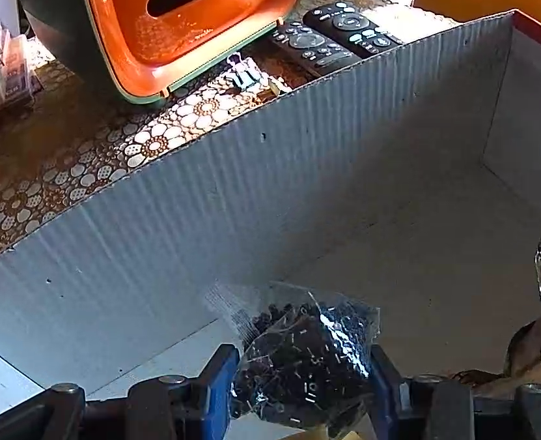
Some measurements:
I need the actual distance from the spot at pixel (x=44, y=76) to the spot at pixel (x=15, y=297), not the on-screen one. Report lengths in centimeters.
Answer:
About 32.5 cm
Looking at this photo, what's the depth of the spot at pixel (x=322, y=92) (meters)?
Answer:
About 0.178 m
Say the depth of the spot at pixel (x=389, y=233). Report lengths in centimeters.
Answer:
About 25.9 cm
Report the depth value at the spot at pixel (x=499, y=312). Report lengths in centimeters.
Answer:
About 22.4 cm
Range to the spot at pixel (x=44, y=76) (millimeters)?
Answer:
About 409 mm
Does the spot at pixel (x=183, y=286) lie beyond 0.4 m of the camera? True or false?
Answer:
False
